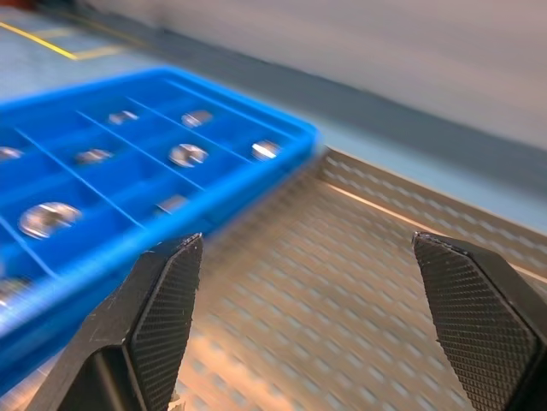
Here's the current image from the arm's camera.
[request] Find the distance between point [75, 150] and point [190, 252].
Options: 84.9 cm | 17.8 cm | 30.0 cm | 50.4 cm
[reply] 30.0 cm
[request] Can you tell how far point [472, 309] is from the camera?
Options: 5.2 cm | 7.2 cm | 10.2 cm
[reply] 7.2 cm
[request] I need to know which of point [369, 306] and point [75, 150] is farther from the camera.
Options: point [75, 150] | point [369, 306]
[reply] point [75, 150]
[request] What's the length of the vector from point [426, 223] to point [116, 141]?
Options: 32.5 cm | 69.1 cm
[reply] 32.5 cm
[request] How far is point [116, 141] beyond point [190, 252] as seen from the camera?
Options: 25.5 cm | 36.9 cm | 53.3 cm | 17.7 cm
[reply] 25.5 cm
